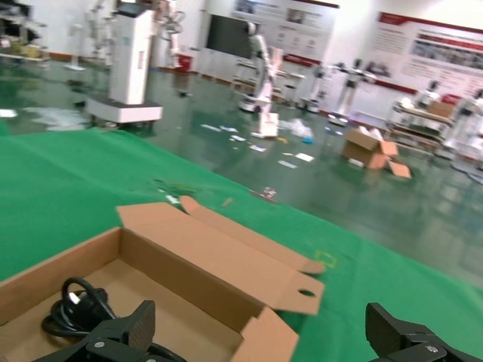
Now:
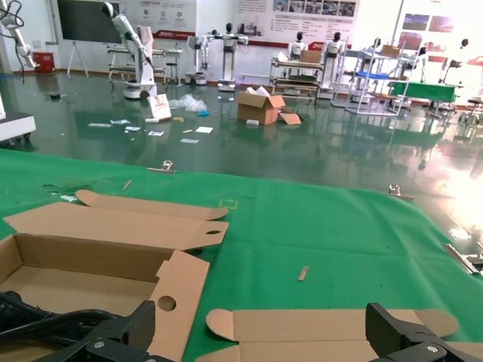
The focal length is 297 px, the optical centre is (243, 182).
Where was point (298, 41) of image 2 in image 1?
[430, 90]
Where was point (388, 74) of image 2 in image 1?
out of view
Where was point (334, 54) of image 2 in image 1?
[470, 112]
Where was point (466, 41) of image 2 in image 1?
out of view
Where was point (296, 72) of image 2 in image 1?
[419, 122]
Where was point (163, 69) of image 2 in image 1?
[281, 90]
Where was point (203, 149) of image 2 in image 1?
[297, 176]
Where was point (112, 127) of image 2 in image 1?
[221, 132]
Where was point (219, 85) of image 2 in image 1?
[330, 116]
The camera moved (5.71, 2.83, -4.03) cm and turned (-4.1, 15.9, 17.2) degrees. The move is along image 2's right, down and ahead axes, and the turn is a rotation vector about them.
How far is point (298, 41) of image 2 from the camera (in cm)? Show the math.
Same point in image 1: (430, 90)
Lens distortion: small
With the camera's turn undone = (430, 90) rotated by (4.1, -15.9, -17.2) degrees = (300, 42)
Shift in x = 300 − 298 = 2 px, too small to triangulate
Estimated depth ≈ 525.6 cm
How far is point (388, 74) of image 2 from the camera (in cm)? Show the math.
Same point in image 1: out of view, so can't triangulate
Estimated depth ≈ 468.4 cm
